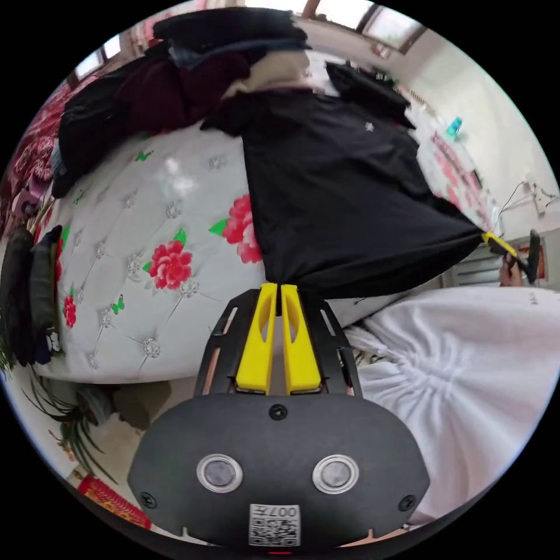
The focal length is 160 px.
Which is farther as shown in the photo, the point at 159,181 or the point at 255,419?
the point at 159,181

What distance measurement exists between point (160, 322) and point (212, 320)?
111 millimetres

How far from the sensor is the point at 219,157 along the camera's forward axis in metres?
0.297

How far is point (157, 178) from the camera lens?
275 mm

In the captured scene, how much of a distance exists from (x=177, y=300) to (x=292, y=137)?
1.424 ft

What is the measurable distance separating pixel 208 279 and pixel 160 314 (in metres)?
0.122

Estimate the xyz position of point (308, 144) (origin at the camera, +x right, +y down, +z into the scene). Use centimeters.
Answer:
(6.2, -32.8, 29.5)

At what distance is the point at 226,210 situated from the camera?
0.969ft

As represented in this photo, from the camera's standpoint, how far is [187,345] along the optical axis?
0.267 m

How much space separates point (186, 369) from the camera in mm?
270

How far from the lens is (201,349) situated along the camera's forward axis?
0.272 m

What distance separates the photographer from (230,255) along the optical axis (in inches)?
11.48

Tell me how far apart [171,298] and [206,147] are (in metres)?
0.368

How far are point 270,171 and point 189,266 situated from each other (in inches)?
10.10

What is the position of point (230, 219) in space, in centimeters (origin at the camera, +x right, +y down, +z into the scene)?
(-10.1, -12.8, 29.6)

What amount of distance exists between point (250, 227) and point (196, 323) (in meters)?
0.206

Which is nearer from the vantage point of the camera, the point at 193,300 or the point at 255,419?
the point at 255,419

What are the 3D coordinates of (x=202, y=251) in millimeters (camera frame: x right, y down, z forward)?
(-151, -64, 285)

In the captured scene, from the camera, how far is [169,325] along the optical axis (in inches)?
10.33

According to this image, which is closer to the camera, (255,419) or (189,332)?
(255,419)

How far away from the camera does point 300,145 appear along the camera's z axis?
0.294 m
